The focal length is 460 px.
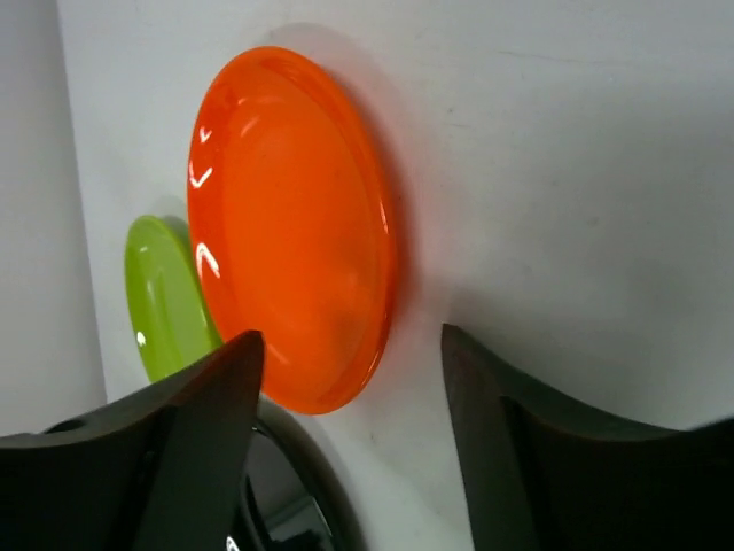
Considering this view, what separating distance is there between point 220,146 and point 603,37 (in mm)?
174

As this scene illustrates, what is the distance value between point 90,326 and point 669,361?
0.634m

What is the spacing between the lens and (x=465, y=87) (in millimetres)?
126

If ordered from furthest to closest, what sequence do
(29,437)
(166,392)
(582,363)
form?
(582,363) > (166,392) > (29,437)

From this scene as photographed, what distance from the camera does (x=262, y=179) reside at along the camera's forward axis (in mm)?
206

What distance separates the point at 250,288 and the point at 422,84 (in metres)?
0.139

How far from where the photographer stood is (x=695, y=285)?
95 mm

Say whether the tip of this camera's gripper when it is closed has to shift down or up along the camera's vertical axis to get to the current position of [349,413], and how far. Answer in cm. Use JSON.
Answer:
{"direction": "down", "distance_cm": 3.9}

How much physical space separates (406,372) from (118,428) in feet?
0.355

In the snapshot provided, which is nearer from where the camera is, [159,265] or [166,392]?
[166,392]

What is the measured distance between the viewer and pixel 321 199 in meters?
0.177

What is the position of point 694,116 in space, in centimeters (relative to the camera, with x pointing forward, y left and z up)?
(9.0, -6.6, 3.3)

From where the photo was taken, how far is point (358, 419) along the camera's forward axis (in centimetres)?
19.1

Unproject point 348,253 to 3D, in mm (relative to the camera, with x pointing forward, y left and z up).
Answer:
(170, 8, 10)

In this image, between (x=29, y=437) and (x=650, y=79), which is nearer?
(x=29, y=437)

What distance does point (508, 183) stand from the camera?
4.80 inches

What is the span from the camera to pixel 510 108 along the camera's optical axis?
11.8 cm

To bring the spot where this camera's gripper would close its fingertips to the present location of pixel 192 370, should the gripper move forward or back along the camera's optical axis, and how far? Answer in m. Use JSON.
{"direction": "back", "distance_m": 0.043}

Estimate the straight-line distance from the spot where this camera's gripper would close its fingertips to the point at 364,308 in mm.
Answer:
22

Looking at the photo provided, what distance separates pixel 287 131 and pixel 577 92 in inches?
4.53

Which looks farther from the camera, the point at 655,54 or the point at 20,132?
the point at 20,132

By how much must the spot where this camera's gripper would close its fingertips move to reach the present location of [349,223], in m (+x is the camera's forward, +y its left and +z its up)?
(0.017, 0.002, 0.040)

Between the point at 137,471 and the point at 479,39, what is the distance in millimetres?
125

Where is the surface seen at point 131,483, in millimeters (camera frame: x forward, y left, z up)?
(67, 35, -31)

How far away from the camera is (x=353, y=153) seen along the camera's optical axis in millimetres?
150

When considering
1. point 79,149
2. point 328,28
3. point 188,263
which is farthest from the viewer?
point 79,149

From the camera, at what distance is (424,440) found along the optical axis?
0.164 meters
